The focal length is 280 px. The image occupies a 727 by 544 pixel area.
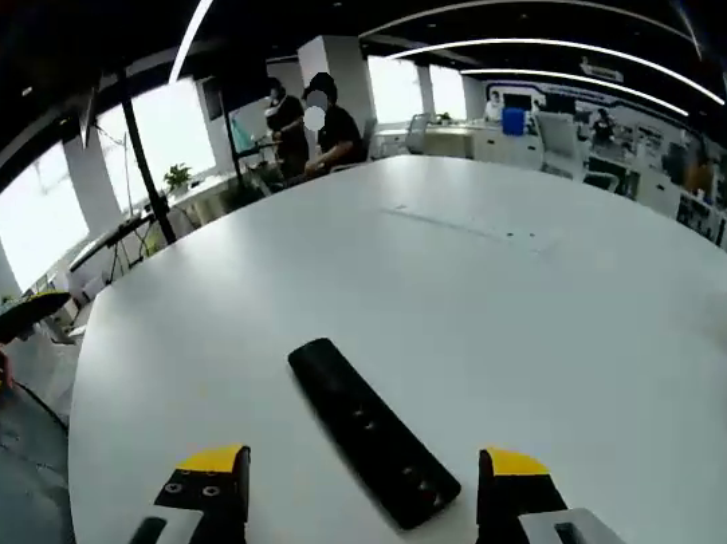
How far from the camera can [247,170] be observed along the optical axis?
1888 mm

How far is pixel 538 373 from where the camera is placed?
163mm

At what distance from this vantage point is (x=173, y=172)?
7.618 feet

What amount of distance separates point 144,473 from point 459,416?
0.233 metres

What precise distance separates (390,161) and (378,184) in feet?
1.284

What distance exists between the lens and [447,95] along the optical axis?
14.262 ft

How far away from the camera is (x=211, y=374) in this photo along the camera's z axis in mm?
209

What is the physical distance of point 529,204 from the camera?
45.9 cm

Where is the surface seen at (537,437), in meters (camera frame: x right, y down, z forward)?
(0.105, 0.093, 0.123)

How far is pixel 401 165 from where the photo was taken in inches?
35.62

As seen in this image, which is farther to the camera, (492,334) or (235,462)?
(492,334)

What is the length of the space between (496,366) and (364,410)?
0.324 ft

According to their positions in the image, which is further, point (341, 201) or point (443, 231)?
point (341, 201)

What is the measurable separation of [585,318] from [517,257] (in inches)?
4.59

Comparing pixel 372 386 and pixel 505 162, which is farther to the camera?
pixel 505 162

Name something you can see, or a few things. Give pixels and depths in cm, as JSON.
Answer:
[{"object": "remote", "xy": [372, 433], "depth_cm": 13.8}]

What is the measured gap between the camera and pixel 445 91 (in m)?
4.306

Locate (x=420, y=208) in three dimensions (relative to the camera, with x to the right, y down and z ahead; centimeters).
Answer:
(9.8, -11.3, 48.2)
